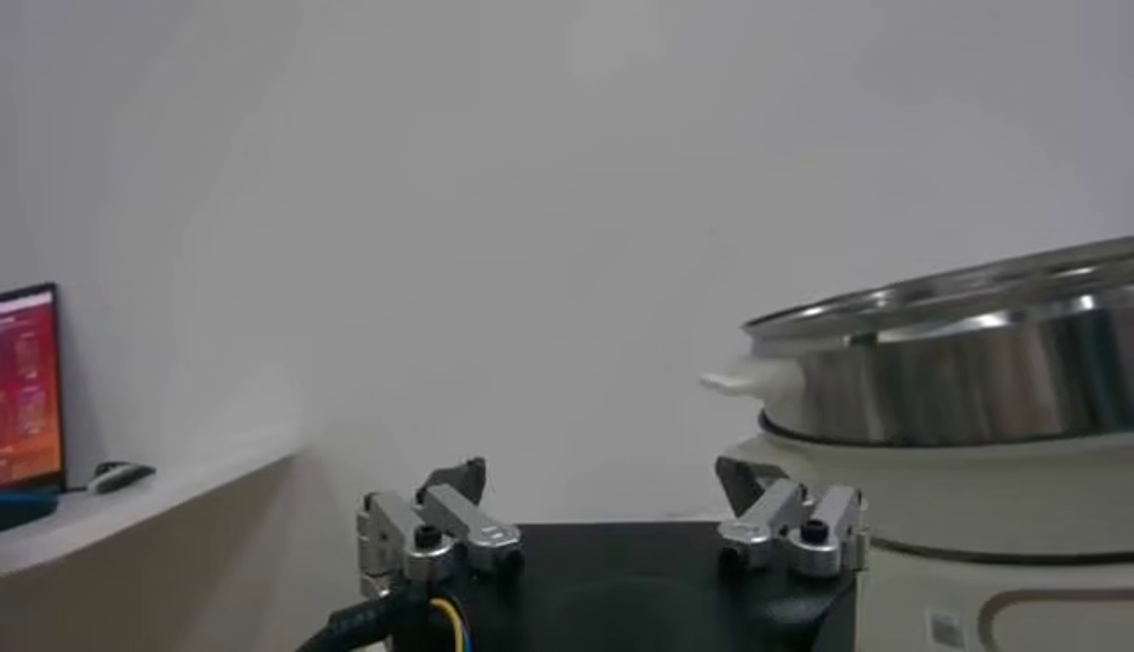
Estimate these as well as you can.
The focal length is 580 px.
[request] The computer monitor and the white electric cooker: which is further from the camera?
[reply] The computer monitor
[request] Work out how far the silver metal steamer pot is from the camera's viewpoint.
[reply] 0.259 metres
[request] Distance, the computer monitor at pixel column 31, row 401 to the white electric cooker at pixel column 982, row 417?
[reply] 0.905 metres
